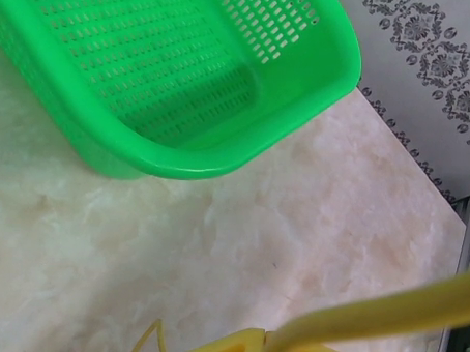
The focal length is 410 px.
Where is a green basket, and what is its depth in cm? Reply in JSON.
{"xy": [173, 63], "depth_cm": 33.8}
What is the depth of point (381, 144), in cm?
50.0
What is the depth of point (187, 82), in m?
0.34
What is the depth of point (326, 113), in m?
0.45
